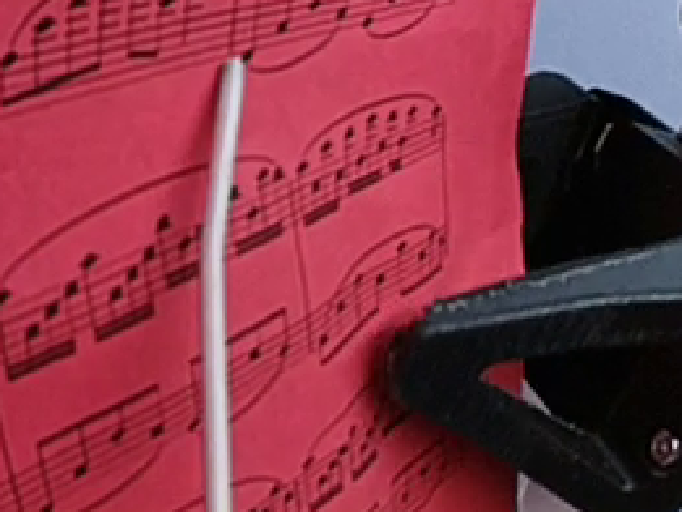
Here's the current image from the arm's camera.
Q: What's the as-the-crow-flies distance from pixel (398,270) to pixel (189,90), in m? Digits only.
A: 0.057
Q: What's the as-the-crow-flies distance from pixel (617,45) to pixel (474,325), in m? Digits only.
A: 0.651
Q: What's the as-the-crow-flies distance from pixel (536,246) to pixel (121,461), in m? Digits only.
A: 0.133
Q: Report the depth value at pixel (617,45). Report lengths in m. Digits only.
A: 0.729
